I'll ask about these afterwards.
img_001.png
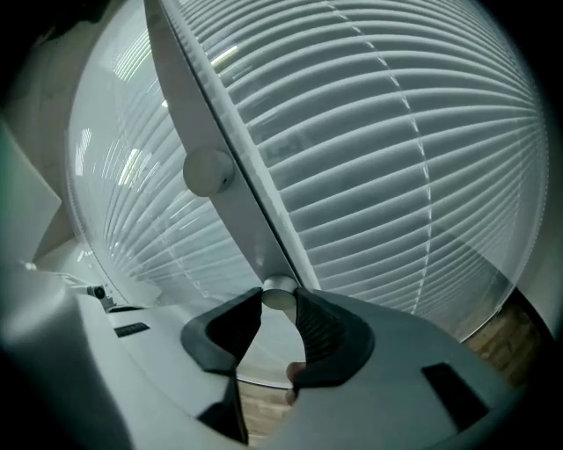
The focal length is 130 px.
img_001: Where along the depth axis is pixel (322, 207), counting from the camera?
124 millimeters.
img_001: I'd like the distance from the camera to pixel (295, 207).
126 millimeters.
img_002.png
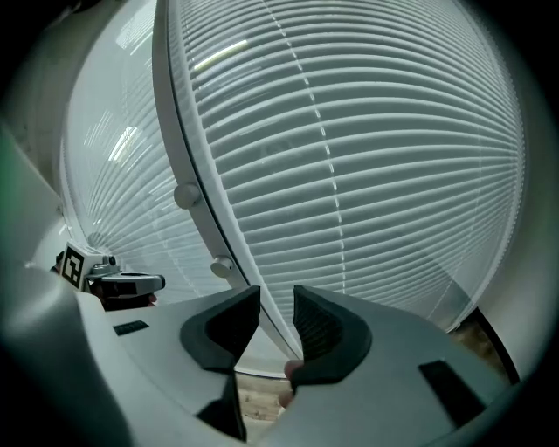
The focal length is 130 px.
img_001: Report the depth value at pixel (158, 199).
148 millimeters.
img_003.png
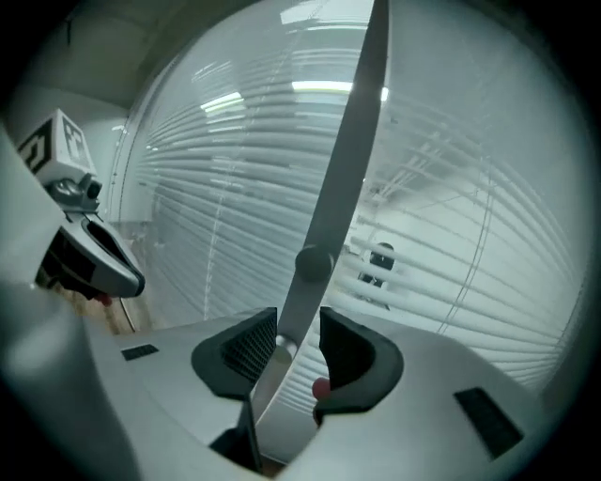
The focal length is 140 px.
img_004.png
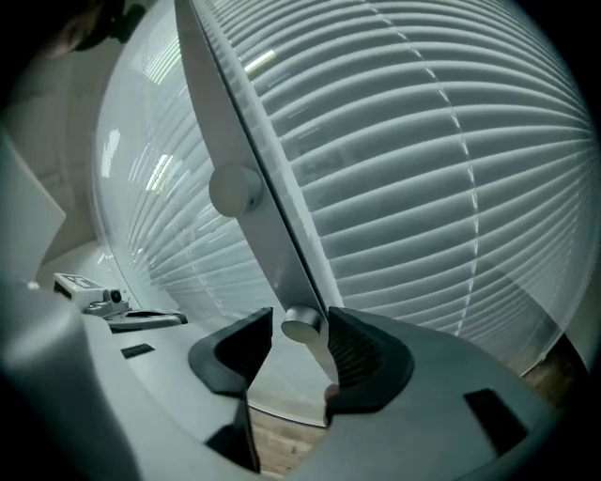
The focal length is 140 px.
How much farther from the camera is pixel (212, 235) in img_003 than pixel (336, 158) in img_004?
128 millimeters.
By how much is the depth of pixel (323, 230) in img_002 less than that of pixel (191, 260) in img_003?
60 millimeters.
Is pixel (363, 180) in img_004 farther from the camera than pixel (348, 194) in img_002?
No.
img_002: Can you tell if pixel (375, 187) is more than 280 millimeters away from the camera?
No.
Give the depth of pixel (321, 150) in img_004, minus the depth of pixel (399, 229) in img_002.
-72 millimeters.
